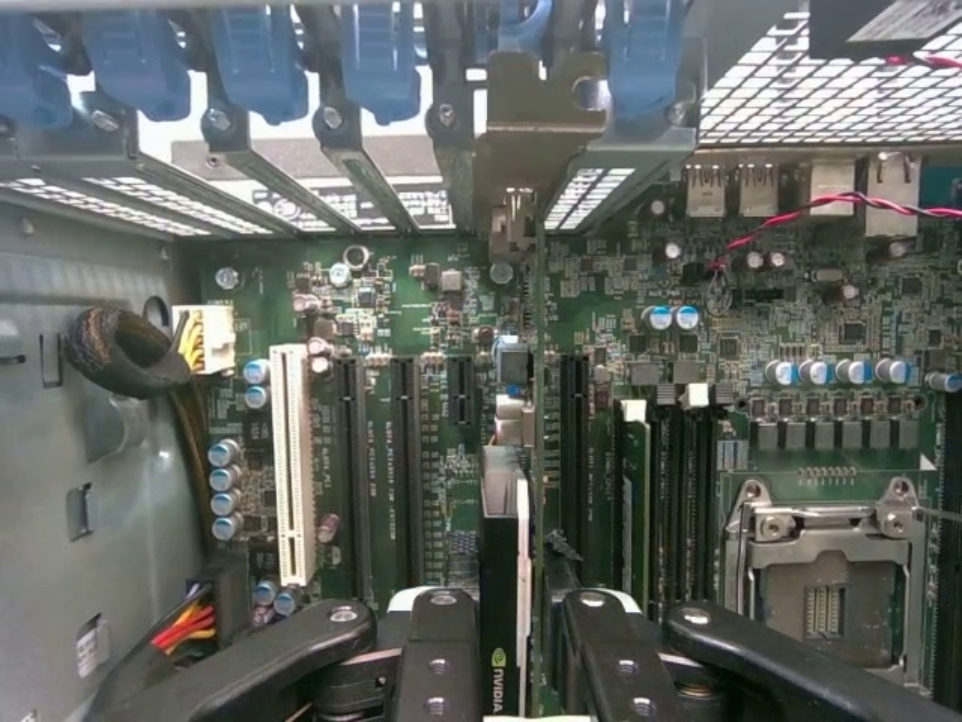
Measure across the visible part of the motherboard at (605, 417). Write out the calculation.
Physical span ~ 27.0 cm
Edge pixels: (220, 377), (941, 453)
Apparent span = sqrt((941 - 220)**2 + (453 - 377)**2) = 725 px
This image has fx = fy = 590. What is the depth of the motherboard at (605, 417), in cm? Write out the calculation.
Distance = focal length * physical span / apparent span = 590 * 27.0 / 725 = 22.0 cm
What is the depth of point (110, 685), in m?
0.17
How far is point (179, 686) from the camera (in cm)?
8.0
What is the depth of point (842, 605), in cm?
22.2
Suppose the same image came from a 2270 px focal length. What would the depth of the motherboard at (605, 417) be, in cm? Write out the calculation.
Distance = focal length * physical span / apparent span = 2270 * 27.0 / 725 = 84.5 cm
